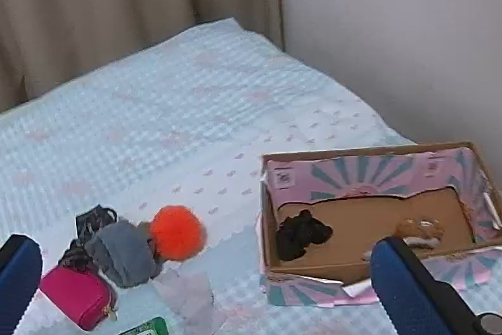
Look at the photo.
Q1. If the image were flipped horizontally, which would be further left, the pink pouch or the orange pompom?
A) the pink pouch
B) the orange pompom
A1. B

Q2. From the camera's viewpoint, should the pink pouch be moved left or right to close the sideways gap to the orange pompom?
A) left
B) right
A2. B

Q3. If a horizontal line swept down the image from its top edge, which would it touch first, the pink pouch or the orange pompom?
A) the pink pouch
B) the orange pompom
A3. B

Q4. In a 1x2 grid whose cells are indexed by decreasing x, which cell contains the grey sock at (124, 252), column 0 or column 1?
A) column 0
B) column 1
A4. B

